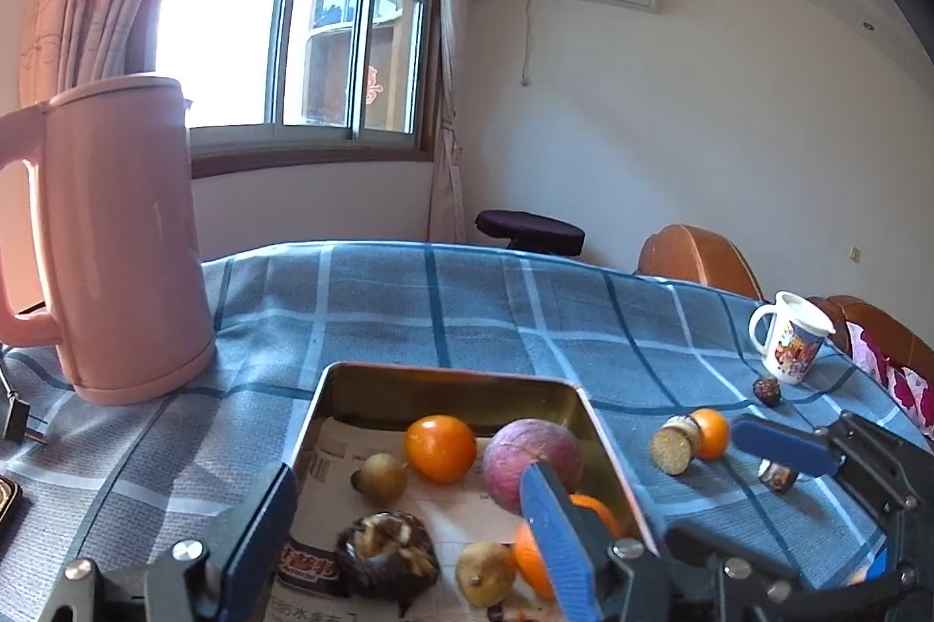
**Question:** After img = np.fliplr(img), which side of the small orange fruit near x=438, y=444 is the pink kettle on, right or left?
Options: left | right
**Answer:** right

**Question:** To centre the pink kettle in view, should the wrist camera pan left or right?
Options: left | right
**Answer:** left

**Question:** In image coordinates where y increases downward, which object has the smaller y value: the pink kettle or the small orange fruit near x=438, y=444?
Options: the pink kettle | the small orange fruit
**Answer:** the pink kettle

